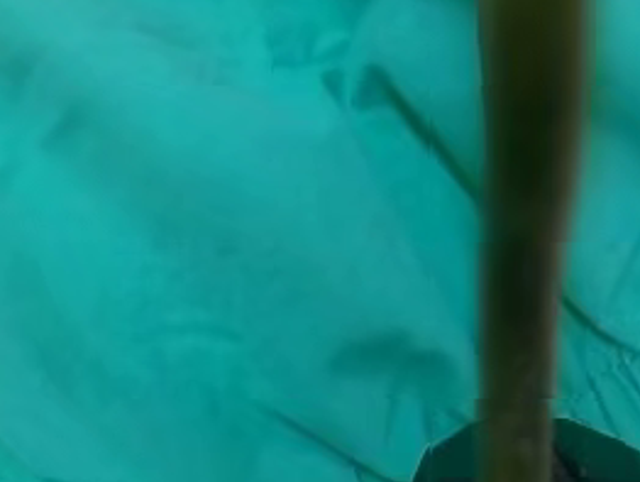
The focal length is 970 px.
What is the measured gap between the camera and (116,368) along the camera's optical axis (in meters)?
0.108

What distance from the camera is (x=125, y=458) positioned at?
105 mm

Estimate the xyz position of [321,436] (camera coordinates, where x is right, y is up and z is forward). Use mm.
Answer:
(0, -22, 105)

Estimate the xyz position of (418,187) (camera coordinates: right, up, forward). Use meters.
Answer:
(0.011, 0.006, 0.111)

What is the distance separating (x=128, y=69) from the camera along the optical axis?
113 mm

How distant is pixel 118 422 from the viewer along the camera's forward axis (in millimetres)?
106

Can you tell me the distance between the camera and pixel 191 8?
0.387 ft

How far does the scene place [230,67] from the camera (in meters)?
0.115

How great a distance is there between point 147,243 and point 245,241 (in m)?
0.011

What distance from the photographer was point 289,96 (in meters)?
0.114

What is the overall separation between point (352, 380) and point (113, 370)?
0.026 metres

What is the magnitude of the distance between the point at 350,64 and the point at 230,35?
0.014m

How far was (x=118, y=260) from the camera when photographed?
0.360ft

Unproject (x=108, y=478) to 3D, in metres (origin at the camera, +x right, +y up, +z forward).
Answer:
(-0.023, -0.026, 0.104)

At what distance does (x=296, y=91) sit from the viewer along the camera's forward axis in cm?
11.4
